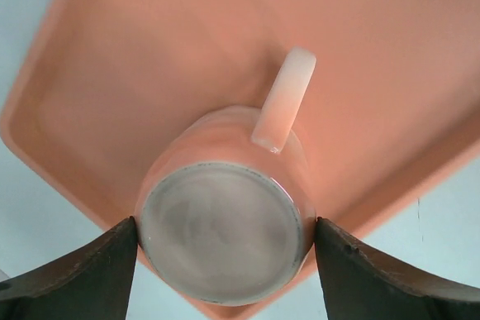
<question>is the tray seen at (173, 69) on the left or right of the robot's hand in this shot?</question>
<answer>Left.</answer>
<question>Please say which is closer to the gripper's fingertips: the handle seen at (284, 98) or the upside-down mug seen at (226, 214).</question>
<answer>The upside-down mug.</answer>
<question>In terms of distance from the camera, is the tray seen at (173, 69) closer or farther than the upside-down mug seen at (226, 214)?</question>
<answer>Farther.</answer>
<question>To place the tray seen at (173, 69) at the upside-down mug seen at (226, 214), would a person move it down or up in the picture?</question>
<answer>Down.</answer>
